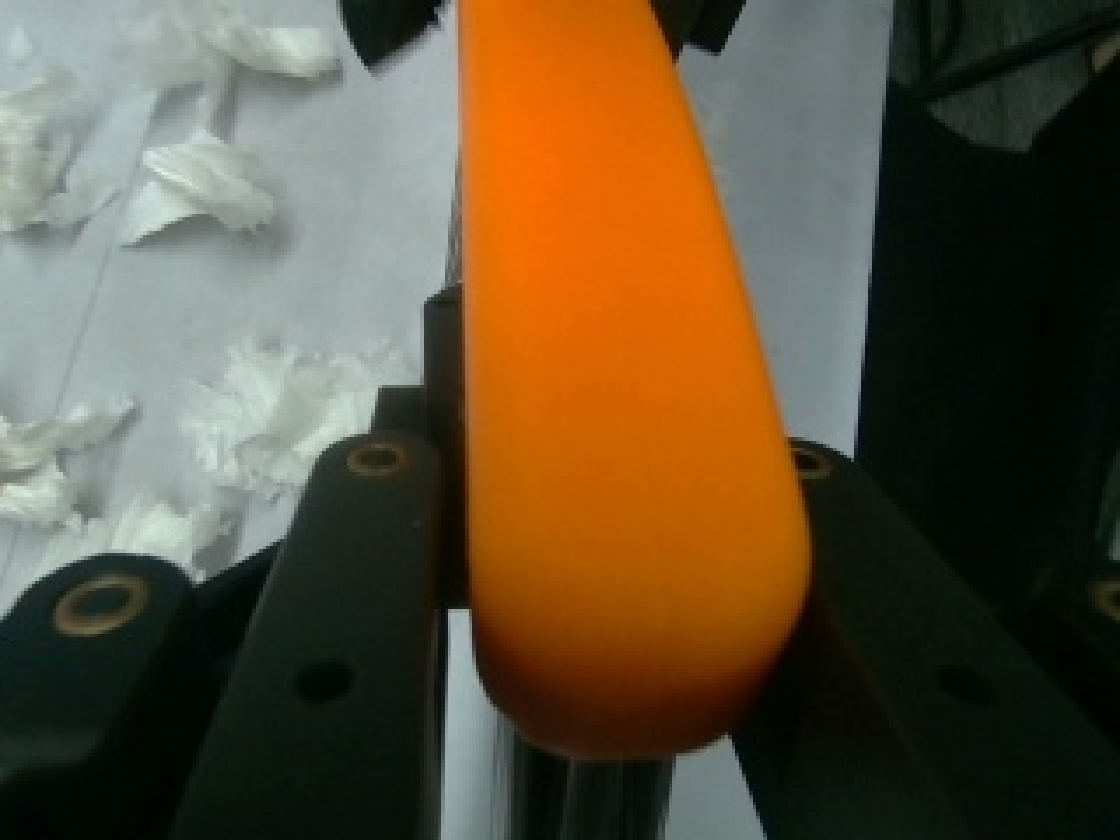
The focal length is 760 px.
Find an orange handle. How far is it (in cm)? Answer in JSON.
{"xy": [635, 502], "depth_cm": 6.6}
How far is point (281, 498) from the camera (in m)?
0.181
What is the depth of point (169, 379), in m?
0.183
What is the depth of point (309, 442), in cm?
18.1
